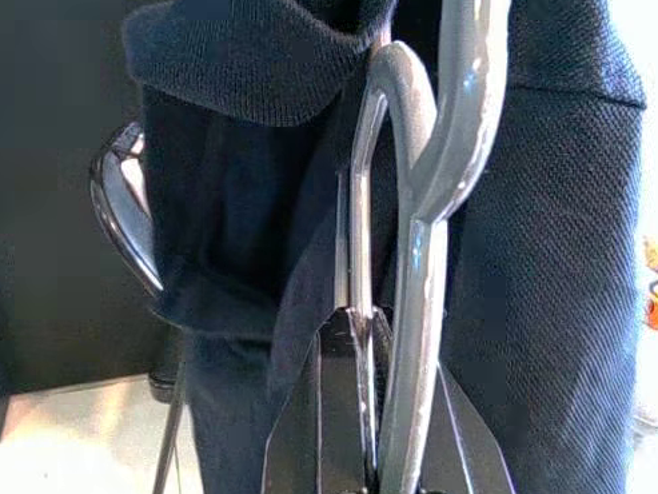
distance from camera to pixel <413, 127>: 62 mm
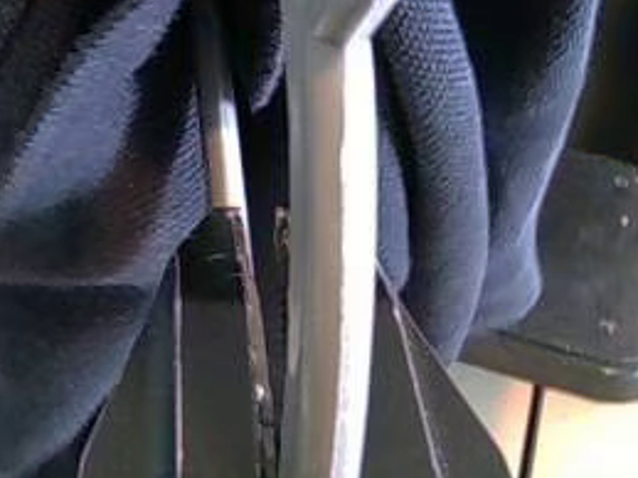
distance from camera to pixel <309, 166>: 64 mm
